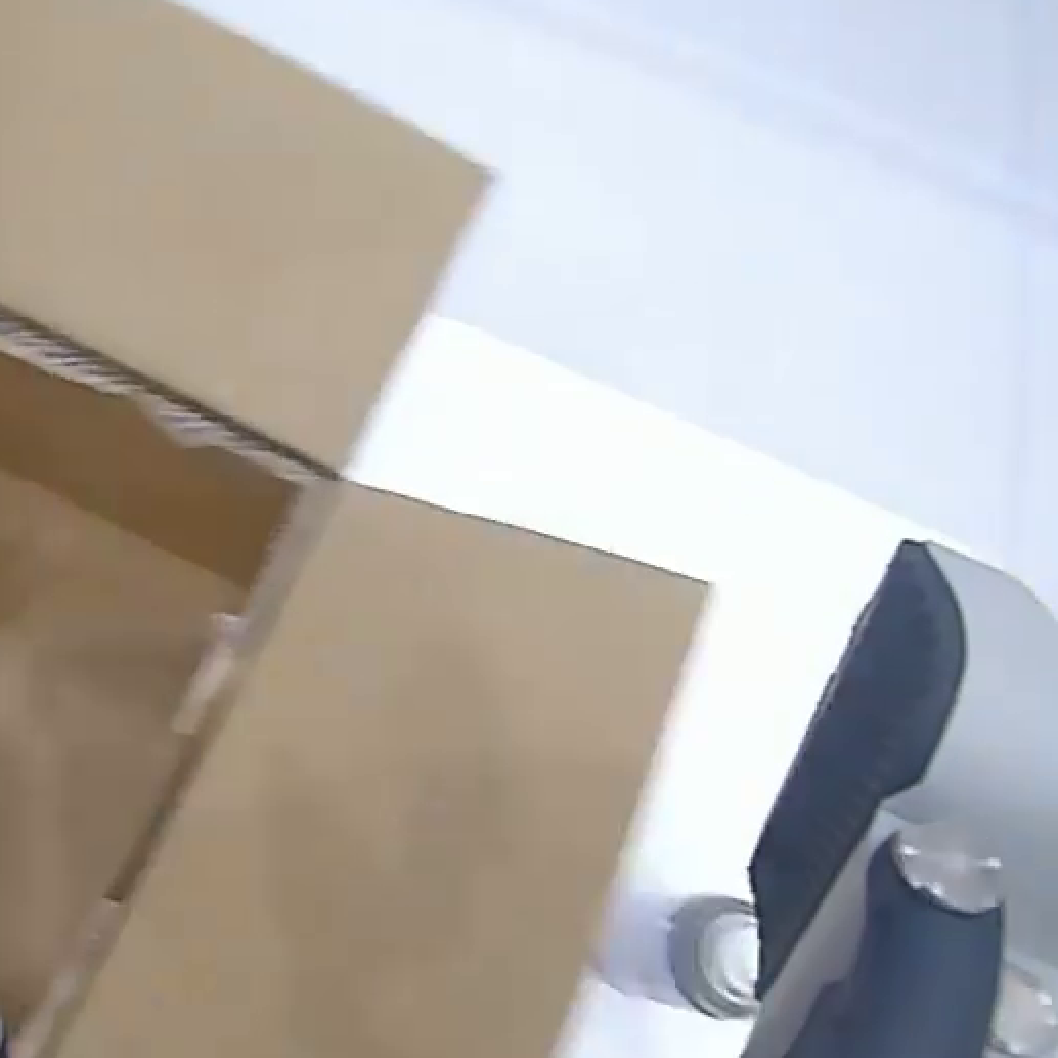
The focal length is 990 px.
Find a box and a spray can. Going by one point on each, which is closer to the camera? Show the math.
Box: pixel (295, 758), depth ≈ 27.5 cm
Spray can: pixel (686, 952), depth ≈ 37.2 cm
Comparison: 27.5 < 37.2
Closer: box
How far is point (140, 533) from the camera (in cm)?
44.2
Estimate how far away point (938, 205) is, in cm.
148.0
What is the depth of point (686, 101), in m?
1.450
